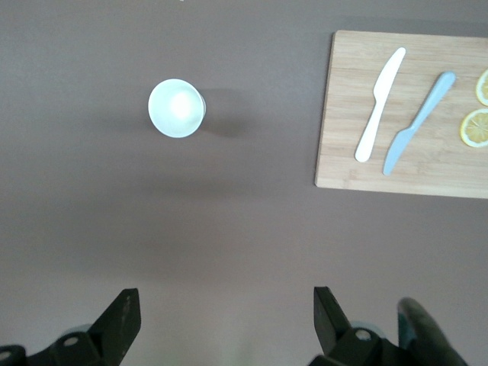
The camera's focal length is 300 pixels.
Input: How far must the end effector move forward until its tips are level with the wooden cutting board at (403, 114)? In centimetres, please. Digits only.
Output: 29.7
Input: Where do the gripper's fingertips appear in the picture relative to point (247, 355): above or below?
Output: above
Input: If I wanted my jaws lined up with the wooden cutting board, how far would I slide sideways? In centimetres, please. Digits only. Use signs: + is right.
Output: 25.4
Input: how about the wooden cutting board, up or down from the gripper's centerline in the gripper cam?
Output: up
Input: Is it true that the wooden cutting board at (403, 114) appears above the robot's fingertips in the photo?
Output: yes
